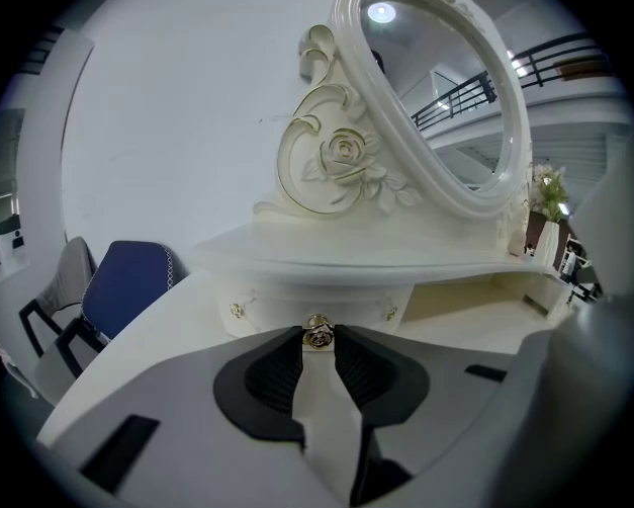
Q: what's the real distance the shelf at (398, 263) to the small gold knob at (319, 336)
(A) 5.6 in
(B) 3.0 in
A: B
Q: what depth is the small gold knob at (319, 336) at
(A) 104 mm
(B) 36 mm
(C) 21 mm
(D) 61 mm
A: A
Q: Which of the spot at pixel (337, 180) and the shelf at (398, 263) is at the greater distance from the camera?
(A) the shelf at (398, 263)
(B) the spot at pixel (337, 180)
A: B
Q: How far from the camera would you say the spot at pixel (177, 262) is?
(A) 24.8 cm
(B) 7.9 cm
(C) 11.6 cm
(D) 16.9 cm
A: A
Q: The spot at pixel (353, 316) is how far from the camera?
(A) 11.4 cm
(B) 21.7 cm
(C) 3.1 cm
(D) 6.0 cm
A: A
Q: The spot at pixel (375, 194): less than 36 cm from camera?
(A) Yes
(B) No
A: A
